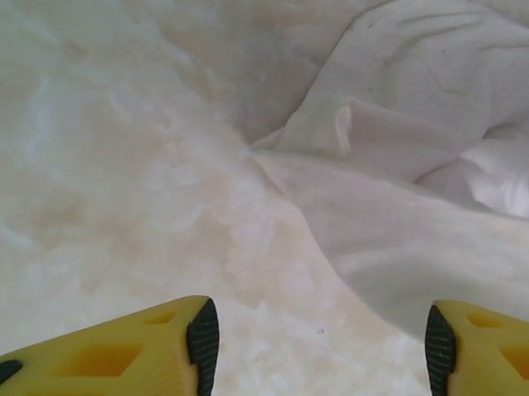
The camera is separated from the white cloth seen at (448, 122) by thirteen inches.
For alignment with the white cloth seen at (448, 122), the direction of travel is right.
